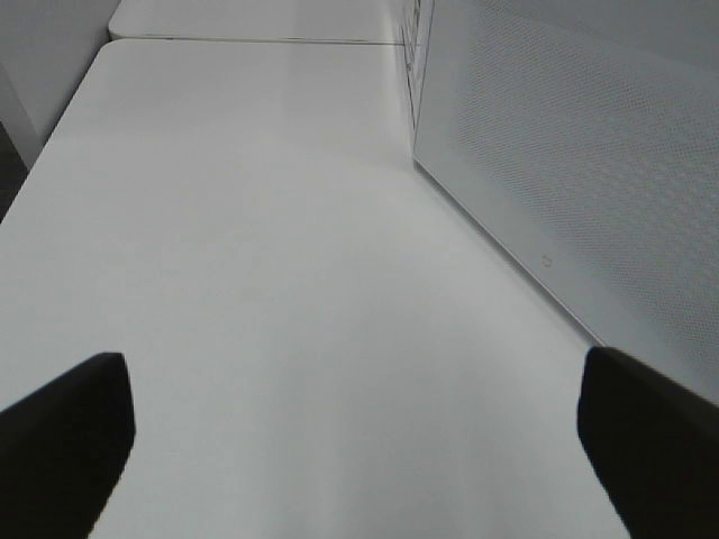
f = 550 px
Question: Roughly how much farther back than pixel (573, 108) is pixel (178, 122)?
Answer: 24.2cm, approximately.

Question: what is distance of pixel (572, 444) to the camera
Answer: The camera is 35.7cm from pixel (572, 444).

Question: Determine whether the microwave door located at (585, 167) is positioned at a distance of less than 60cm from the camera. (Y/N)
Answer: Y

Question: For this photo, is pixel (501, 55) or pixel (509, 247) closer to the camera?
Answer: Pixel (501, 55) is in front.

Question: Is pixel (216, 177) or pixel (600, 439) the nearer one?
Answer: Pixel (600, 439) sits closer.

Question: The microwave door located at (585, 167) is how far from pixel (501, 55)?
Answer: It comes to 10.2cm.

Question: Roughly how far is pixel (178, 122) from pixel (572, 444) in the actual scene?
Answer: I'd say 47.3cm.

